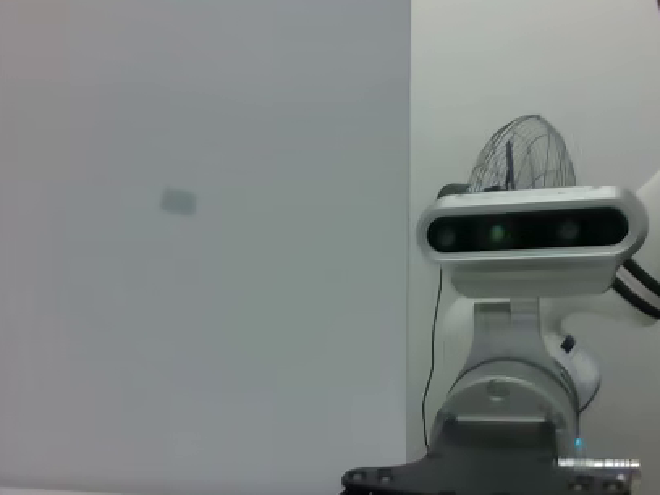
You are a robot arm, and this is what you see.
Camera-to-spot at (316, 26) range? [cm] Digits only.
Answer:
83.4
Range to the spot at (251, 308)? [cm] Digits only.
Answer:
85.3
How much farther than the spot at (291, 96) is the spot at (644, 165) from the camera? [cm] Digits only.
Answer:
126.6
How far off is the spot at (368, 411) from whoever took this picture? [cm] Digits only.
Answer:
84.4
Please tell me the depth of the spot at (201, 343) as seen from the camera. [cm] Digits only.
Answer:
86.1
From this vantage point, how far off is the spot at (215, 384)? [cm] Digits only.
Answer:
86.1
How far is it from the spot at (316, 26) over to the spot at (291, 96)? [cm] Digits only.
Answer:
6.1
